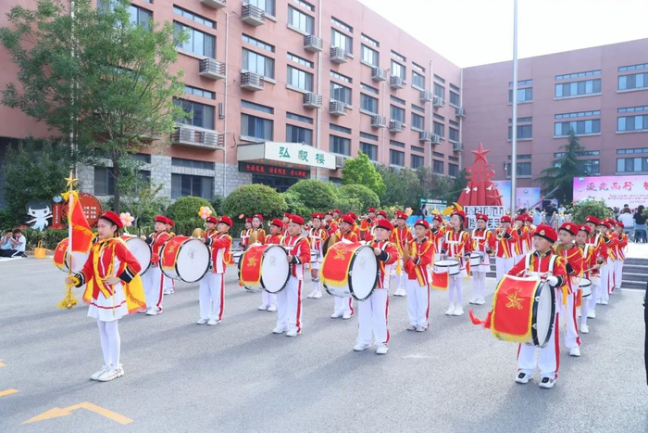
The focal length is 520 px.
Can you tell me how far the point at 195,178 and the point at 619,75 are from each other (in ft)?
128

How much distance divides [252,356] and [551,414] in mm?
3512

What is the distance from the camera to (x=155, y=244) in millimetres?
9609

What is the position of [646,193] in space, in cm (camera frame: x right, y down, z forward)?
(2219, -159, 3572)

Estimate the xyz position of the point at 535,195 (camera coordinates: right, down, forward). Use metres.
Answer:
(18.34, -1.85, 45.03)

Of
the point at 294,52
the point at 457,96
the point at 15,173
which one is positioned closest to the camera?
the point at 15,173

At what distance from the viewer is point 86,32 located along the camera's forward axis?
19859mm

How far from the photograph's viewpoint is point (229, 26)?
28.5 meters

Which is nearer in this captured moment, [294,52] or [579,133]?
[294,52]

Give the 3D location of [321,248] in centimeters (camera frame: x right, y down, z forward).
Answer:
(-5, 73, 1207)

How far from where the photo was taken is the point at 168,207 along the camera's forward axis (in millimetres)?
24156

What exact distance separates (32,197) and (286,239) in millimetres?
15586

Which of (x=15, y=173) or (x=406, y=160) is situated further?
(x=406, y=160)

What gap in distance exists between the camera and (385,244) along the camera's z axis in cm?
720

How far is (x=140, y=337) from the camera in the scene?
24.7ft

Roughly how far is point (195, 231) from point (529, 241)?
28.0ft

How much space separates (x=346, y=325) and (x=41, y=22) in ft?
60.5

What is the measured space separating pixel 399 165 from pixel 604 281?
35048 mm

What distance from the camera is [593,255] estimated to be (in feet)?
28.6

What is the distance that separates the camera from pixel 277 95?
3189cm

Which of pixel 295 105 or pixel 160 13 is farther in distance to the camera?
pixel 295 105

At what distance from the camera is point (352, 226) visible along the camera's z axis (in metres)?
10.4

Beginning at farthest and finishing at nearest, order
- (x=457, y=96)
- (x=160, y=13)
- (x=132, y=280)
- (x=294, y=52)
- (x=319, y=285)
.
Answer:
(x=457, y=96), (x=294, y=52), (x=160, y=13), (x=319, y=285), (x=132, y=280)
